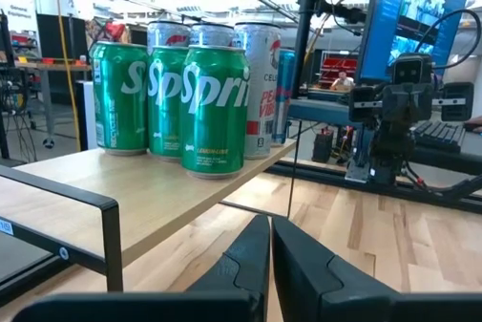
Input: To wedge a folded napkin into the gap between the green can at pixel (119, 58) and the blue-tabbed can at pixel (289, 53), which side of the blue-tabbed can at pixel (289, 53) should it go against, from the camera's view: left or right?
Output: left
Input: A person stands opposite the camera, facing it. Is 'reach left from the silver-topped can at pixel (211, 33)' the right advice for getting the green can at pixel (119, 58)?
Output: no
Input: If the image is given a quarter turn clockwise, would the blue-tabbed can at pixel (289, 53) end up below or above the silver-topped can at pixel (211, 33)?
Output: below
